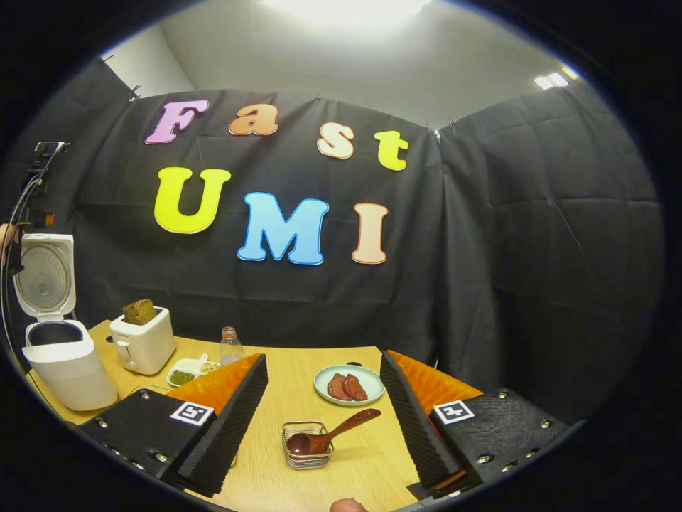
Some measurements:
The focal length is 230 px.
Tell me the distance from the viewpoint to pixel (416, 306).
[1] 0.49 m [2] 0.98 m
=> [2] 0.98 m
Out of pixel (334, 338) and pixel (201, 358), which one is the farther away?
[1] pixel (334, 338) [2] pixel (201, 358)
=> [1] pixel (334, 338)
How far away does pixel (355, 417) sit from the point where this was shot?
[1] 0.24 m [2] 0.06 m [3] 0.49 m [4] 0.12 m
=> [1] 0.24 m
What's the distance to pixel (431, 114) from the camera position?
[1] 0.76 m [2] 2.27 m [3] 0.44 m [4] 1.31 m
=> [4] 1.31 m
